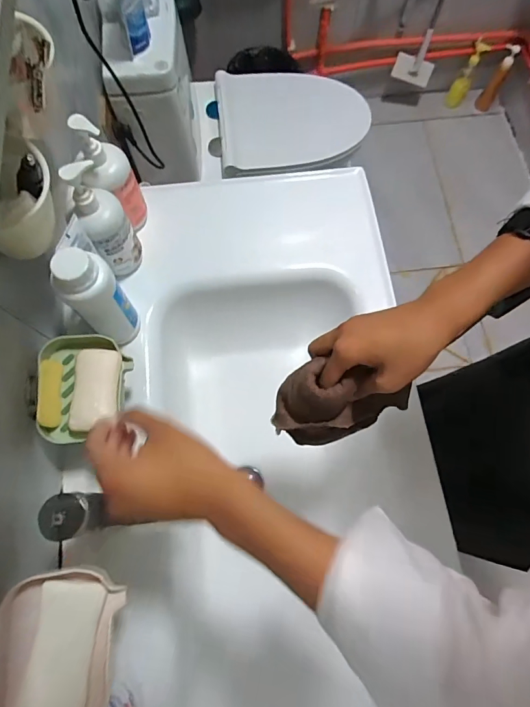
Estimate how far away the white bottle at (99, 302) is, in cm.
50.5
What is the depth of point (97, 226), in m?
0.516
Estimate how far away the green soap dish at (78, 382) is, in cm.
48.1
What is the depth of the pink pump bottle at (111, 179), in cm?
56.2
